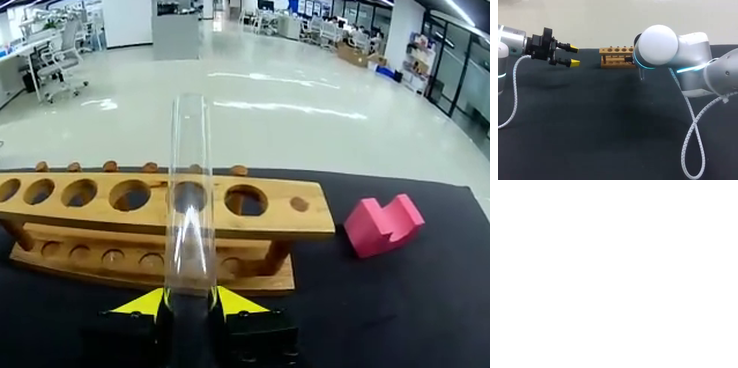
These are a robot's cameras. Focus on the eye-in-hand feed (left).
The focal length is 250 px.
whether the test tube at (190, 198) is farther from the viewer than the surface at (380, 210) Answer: No
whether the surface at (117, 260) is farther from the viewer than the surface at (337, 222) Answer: No
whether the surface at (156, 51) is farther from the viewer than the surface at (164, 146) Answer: Yes
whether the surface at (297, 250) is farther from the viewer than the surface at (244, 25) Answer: No
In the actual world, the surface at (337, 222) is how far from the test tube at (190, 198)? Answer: 18.2 cm
